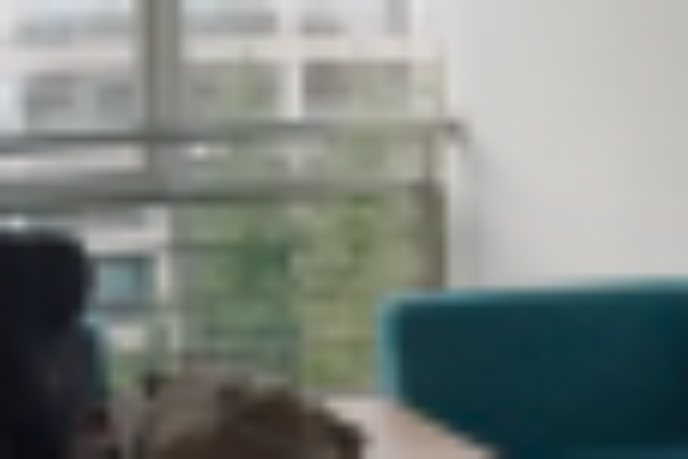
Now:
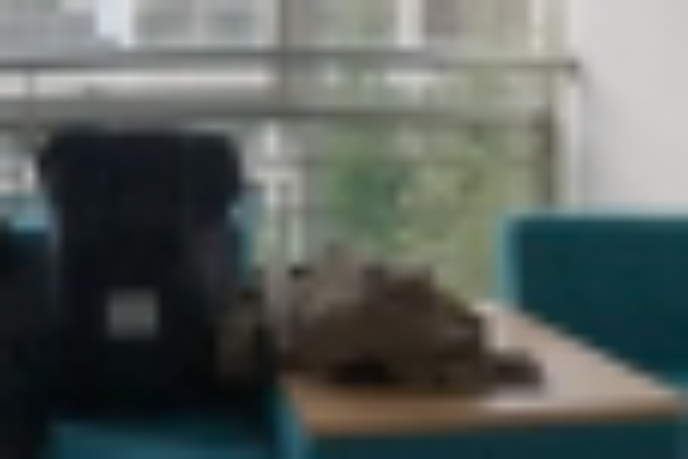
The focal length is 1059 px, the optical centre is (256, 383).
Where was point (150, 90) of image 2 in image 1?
[22, 176]
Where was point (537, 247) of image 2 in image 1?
[419, 335]
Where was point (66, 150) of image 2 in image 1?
out of view
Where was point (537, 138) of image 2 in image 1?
[422, 205]
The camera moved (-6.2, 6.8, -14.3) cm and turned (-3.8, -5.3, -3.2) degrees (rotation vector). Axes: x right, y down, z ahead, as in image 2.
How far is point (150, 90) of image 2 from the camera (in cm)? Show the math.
Match in image 1: (22, 176)
Lens distortion: too large to triangulate
Estimated depth: about 310.2 cm
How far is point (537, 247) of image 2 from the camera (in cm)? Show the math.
Match in image 1: (419, 335)
Lens distortion: too large to triangulate
Estimated depth: about 179.3 cm
